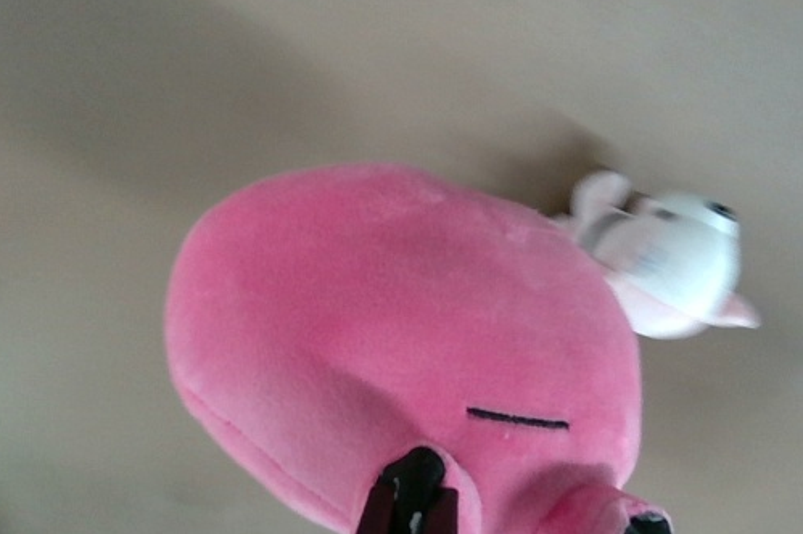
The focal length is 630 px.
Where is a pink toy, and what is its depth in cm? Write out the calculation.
Position in the image: (366, 312)
Edge pixels: (169, 290), (639, 428)
Size in pixels = sqrt((639 - 169)**2 + (428 - 290)**2) = 490 px
Actual size ~ 14.9 cm
Distance = focal length * actual size / size in pixels = 630 * 14.9 / 490 = 19.2 cm
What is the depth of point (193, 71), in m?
0.45
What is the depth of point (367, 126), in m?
0.49
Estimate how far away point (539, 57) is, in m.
0.48
